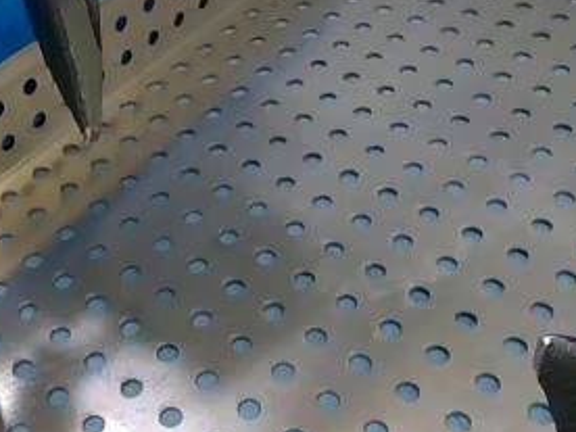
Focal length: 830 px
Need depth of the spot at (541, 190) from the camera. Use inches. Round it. 11
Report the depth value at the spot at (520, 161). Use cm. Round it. 29
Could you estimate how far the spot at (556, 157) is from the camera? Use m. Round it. 0.29
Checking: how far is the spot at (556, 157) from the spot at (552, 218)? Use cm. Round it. 3
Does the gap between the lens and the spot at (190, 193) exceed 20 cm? Yes.
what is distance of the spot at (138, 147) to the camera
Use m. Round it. 0.29
